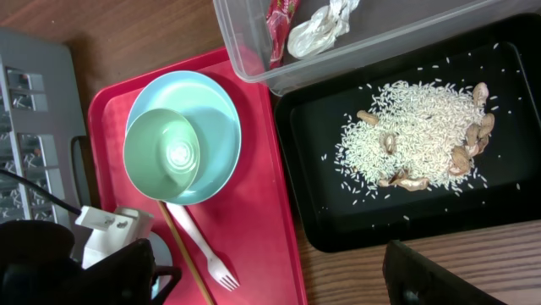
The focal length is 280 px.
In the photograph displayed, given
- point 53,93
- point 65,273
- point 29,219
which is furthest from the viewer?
point 53,93

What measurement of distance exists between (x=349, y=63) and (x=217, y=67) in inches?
7.32

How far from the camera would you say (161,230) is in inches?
16.15

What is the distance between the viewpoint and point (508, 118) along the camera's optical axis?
282 mm

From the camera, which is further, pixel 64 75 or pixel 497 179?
pixel 64 75

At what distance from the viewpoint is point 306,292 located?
0.351 meters

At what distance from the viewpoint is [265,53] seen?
1.140 feet

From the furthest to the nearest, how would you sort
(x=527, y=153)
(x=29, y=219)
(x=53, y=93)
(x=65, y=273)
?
(x=53, y=93) → (x=29, y=219) → (x=527, y=153) → (x=65, y=273)

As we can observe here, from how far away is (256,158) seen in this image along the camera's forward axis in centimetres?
36.5

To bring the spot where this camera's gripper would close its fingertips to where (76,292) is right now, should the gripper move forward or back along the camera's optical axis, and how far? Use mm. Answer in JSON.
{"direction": "back", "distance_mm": 36}

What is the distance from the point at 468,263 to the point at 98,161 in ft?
1.700

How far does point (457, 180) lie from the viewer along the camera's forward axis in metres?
0.295

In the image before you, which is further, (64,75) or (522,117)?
(64,75)

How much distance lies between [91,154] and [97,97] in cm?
9.5

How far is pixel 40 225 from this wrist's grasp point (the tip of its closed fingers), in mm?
226

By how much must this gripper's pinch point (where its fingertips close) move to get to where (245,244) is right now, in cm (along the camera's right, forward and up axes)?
(-3.0, 27.7, -9.0)

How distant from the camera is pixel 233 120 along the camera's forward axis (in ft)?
1.198

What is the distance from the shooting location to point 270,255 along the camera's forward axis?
1.186 ft

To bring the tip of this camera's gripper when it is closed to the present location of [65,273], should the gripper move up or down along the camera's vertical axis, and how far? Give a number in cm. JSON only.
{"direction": "down", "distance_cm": 5.9}

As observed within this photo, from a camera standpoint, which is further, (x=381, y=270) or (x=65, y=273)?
(x=381, y=270)

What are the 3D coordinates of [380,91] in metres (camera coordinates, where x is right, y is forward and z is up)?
(0.131, 0.318, 0.071)

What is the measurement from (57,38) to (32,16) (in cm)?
7.4

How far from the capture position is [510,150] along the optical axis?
281 mm

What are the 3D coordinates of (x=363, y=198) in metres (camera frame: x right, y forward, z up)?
(0.113, 0.326, -0.055)

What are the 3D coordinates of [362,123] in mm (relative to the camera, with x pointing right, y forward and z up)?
(112, 324, 34)

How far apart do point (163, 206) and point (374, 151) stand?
30.2cm

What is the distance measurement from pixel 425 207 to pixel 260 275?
0.728ft
